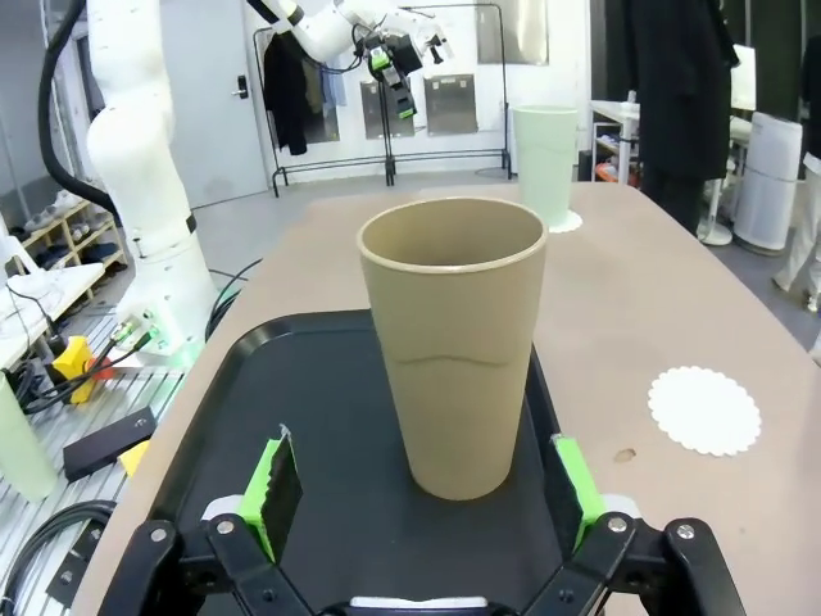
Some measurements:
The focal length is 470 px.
Q1. Judging by the image, how wide do you think the tan-brown cup is in inches? Tell me briefly.
A1. The tan-brown cup: about 2.8 inches.

Q2. how far the tan-brown cup at pixel [445, 279] from the coaster at pixel [706, 411]
(Unit: inches) Tell me briefly.
A2. Around 10.1 inches.

Q3. Which one is more distant from the lens: the tan-brown cup or the black tray? Tell me briefly.
A3. The black tray, it's more distant.

Q4. Find the distance between the coaster at pixel [706, 411] and the camera. (Unit: inches) Tell me briefly.
A4. 11.8 inches or so.

